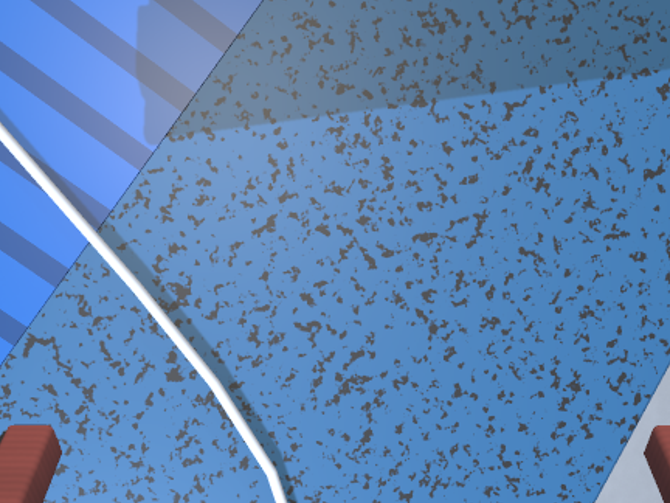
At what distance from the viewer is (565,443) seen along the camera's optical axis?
0.22 metres

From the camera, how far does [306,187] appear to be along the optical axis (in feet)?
0.67

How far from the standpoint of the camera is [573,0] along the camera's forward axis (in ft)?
0.69

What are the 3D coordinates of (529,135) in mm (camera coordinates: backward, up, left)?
(-212, 33, -57)

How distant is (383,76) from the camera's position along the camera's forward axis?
20.6 cm

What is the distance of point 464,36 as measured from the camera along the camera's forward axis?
0.21 m

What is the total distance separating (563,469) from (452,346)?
0.05 metres

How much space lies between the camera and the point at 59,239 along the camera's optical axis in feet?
0.64

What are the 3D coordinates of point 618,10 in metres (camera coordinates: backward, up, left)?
(-0.213, 0.070, -0.082)

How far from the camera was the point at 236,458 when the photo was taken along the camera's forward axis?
0.20m

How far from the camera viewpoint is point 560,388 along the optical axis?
0.22 metres

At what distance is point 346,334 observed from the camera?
0.21 meters

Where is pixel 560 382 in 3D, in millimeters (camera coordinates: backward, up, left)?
(-215, -39, -68)

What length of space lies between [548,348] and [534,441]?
2.9cm
